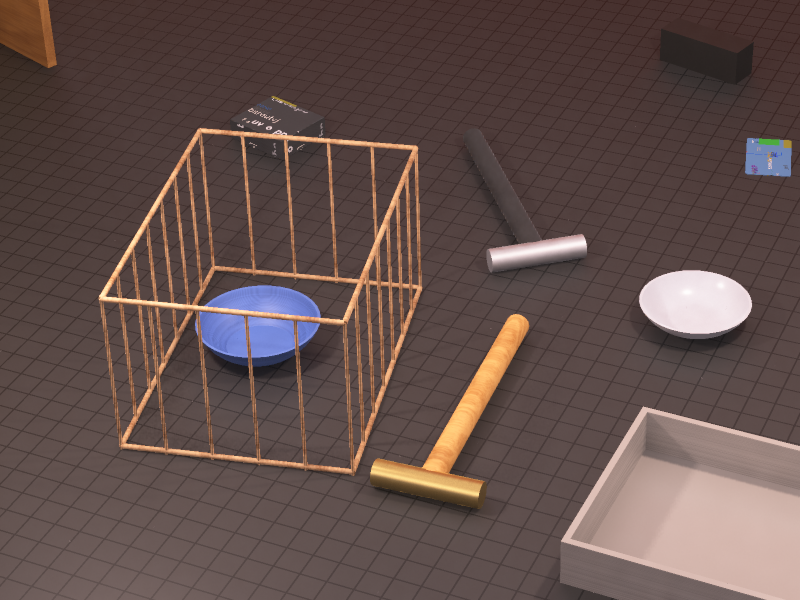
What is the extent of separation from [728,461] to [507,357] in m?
0.270

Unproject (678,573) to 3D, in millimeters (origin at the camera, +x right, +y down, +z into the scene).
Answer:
(245, 240, 1786)

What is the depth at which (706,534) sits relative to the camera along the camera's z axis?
1.898 metres

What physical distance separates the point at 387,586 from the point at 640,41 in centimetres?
111.2

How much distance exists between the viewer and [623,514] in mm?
1925

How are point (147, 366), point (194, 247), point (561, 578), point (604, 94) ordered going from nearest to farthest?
point (561, 578) → point (147, 366) → point (194, 247) → point (604, 94)

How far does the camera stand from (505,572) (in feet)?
6.127

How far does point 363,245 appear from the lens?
2331 mm

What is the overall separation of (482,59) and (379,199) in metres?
0.372

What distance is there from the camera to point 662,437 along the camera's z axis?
1.987m

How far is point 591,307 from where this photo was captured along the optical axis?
7.265ft

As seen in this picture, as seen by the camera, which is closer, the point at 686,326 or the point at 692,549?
the point at 692,549

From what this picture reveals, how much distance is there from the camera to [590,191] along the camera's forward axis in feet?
7.918

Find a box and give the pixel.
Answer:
[278, 122]

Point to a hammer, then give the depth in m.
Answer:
(456,433), 2.000 m

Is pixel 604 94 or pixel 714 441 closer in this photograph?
pixel 714 441

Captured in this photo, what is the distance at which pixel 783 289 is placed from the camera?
223.2 cm

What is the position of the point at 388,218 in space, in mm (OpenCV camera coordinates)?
(-12, -82, 2033)

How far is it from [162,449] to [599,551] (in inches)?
18.54
